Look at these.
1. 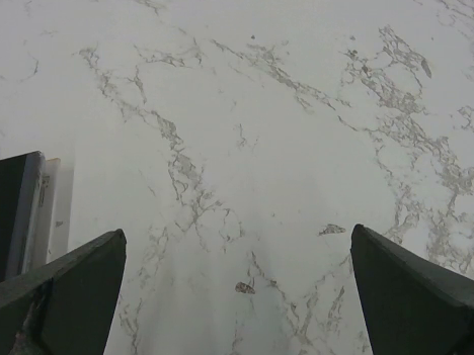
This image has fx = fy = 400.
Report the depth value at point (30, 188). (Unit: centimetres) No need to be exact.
20
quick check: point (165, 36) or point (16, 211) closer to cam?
point (16, 211)
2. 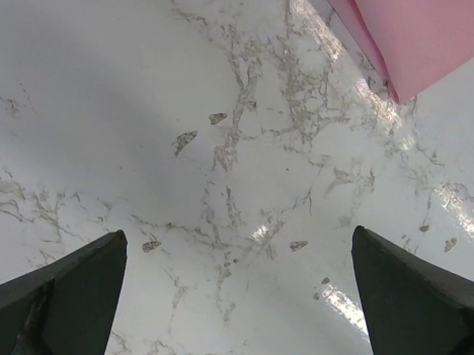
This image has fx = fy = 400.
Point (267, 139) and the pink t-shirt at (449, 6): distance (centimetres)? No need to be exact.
11
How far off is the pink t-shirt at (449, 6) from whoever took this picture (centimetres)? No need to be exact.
19
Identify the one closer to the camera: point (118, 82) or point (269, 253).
point (118, 82)
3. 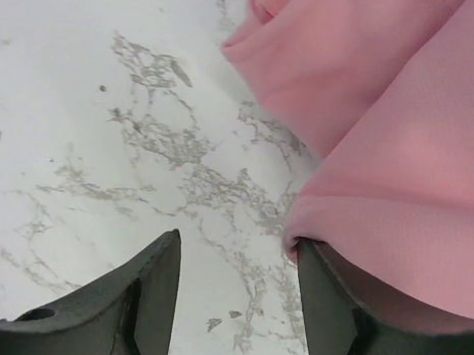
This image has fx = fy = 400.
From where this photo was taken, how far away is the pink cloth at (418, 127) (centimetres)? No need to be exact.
14
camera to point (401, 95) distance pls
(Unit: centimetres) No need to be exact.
15
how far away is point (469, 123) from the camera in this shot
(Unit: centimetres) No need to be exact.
13
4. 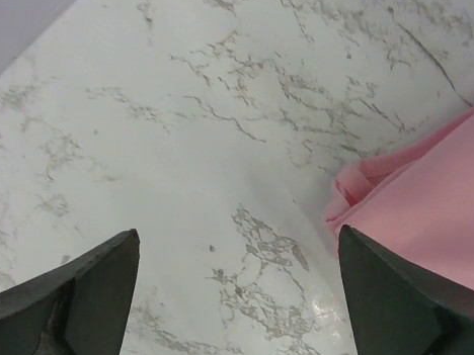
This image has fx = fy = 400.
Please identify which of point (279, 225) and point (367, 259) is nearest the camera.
point (367, 259)
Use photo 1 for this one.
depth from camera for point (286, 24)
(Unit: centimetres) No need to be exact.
33
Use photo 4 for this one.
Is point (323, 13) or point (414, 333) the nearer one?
point (414, 333)
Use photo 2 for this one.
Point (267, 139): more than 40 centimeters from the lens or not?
no
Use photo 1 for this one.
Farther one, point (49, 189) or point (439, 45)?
point (439, 45)
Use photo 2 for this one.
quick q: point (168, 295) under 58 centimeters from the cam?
yes
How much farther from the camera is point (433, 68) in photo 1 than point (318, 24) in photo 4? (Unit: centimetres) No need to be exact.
4
